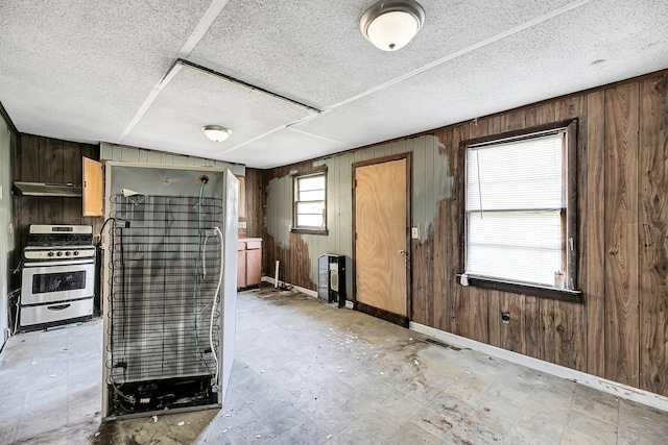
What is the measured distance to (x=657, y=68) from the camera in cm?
203

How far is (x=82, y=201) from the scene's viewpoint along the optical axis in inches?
146

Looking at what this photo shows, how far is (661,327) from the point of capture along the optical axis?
2.10 m

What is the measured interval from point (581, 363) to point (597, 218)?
120 centimetres

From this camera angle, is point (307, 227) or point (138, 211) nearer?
point (138, 211)

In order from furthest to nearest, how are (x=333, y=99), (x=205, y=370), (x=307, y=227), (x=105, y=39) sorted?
(x=307, y=227), (x=333, y=99), (x=205, y=370), (x=105, y=39)

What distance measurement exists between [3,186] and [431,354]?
4695mm

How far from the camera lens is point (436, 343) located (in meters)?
3.15

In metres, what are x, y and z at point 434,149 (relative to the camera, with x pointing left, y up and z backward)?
(-1.16, 0.84, -3.34)

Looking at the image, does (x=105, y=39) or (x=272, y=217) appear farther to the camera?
(x=272, y=217)

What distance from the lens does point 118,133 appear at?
3.65m

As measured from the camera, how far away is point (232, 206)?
222 centimetres

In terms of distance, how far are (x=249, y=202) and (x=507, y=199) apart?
4669mm

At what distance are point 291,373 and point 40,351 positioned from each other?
2524 millimetres

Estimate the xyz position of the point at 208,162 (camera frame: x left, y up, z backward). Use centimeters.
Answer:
(225, 108, -520)

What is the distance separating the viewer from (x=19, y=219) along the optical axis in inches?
143

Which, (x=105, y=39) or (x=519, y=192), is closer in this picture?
(x=105, y=39)

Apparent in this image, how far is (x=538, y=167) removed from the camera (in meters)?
2.63

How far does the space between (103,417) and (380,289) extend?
117 inches

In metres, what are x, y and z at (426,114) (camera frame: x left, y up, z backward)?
(-0.92, 1.08, -2.89)

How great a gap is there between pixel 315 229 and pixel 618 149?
3.80m

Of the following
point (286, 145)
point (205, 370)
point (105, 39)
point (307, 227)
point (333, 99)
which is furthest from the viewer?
point (307, 227)

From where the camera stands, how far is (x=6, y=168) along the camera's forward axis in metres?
3.17
